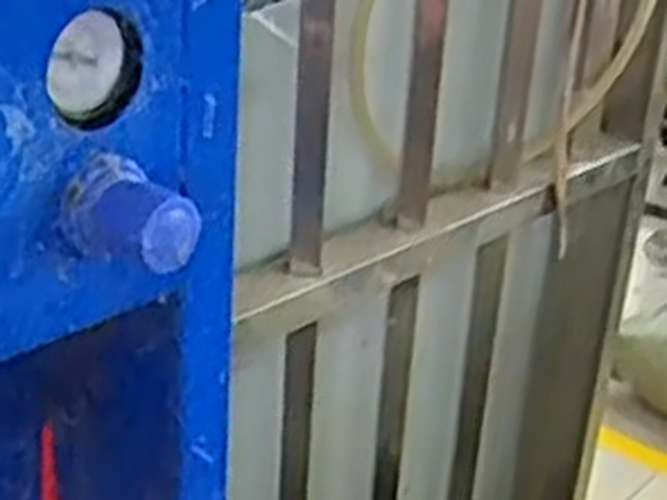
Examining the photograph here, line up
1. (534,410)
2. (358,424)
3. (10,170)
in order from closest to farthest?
(10,170) → (358,424) → (534,410)

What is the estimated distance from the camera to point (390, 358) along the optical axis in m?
0.888

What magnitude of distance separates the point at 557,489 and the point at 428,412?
0.649ft

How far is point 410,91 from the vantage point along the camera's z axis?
817mm

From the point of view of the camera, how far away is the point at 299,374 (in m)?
0.793

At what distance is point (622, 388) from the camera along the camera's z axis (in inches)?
87.07

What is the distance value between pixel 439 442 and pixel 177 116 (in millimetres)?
609

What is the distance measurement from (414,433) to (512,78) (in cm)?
30.3

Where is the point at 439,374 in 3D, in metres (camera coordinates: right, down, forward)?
(0.083, 0.097, 1.000)

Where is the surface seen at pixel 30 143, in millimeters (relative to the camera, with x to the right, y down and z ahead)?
(-99, -35, 415)

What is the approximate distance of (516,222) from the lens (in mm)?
925

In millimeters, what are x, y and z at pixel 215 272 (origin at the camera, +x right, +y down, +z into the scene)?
(-47, 9, 508)

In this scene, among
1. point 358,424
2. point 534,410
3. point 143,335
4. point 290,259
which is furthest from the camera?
point 534,410

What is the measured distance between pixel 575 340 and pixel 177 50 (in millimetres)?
705

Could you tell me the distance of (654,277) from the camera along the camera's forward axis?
267.0 centimetres

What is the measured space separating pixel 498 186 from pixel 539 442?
0.991 ft

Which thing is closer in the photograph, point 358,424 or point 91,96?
point 91,96

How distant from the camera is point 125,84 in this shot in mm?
444

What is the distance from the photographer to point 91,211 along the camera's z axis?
1.431ft

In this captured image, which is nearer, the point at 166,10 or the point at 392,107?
the point at 166,10

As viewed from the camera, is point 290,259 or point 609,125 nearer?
point 290,259

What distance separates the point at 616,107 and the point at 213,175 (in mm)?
566

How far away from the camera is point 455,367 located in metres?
0.992
